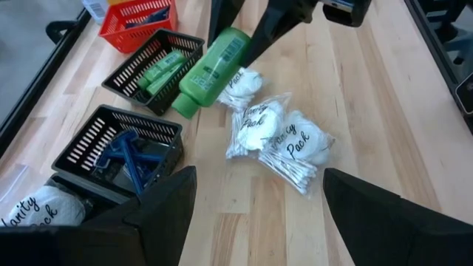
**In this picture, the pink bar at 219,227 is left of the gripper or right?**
Not found

